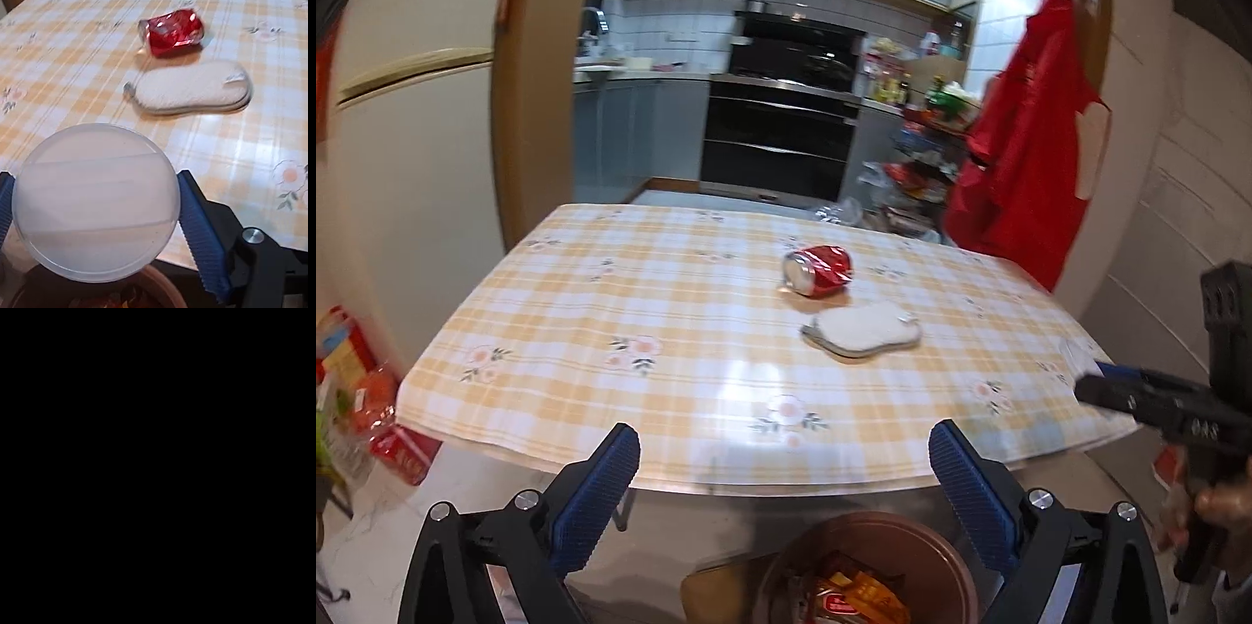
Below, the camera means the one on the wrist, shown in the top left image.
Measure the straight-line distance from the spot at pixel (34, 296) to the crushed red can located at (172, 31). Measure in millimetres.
454 mm
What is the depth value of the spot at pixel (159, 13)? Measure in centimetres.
55.9 cm
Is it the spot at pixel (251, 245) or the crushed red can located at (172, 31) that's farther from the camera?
the crushed red can located at (172, 31)
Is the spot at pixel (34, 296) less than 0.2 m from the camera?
no
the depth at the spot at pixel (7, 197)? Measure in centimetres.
10.4 cm
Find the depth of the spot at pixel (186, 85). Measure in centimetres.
38.7 cm
